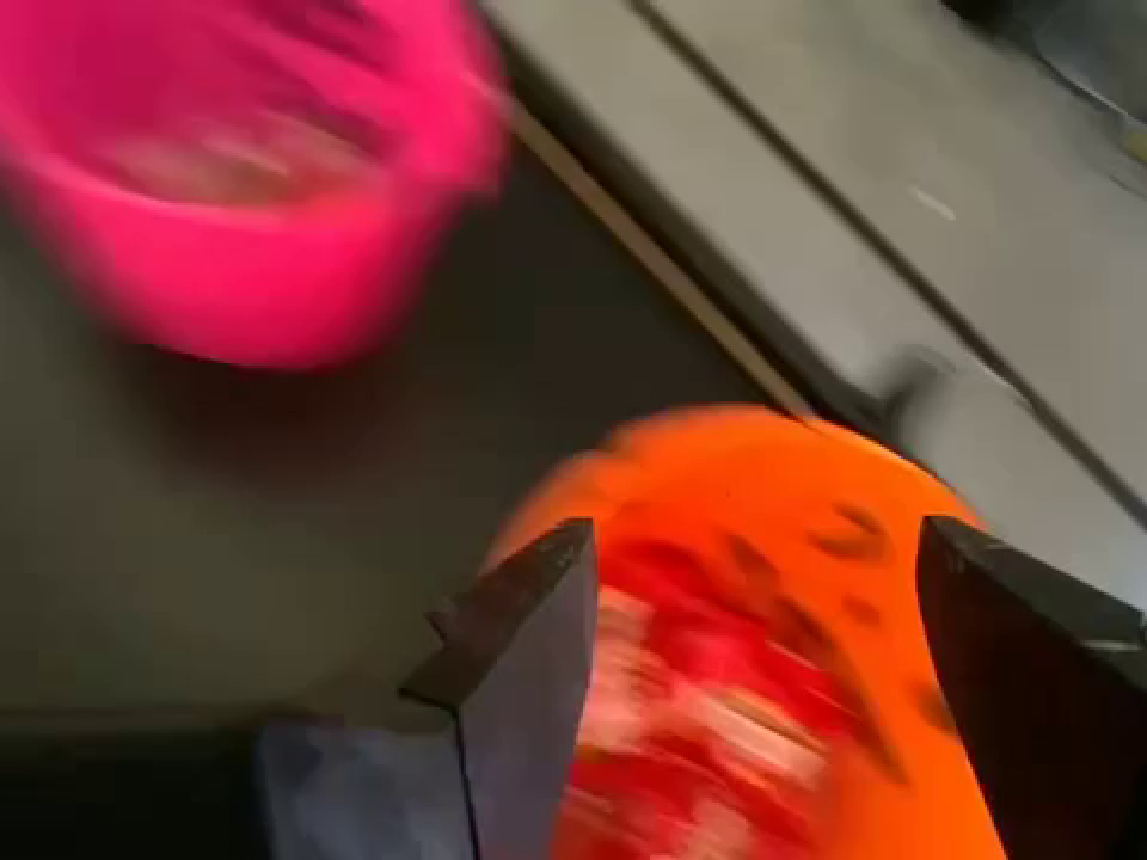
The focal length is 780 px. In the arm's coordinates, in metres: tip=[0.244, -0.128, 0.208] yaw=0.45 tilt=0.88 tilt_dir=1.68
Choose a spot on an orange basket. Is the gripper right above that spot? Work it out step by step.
Orange basket: pixel (737, 598)
Where the gripper would land: (491, 710)
Error right in the image ~ 0.080 m
Error up in the image ~ 0.040 m
Image right, in the arm's axes = (cos(yaw), sin(yaw)) = (cos(0.45), sin(0.45)) = (0.900, 0.435)
Image up, in the arm's axes = (-sin(yaw), cos(yaw)) = (-0.435, 0.900)
Move = error right * image right + error up * image up = 0.080 * (0.900, 0.435) + 0.040 * (-0.435, 0.900) = (0.055, 0.071) m
Target = tip + move = (0.244, -0.128) + (0.055, 0.071) = (0.299, -0.057) m
Distance to move = sqrt(0.055**2 + 0.071**2) = 0.090 m
Lined up (within 0.02 m)? 0.090 >= 0.02, so no
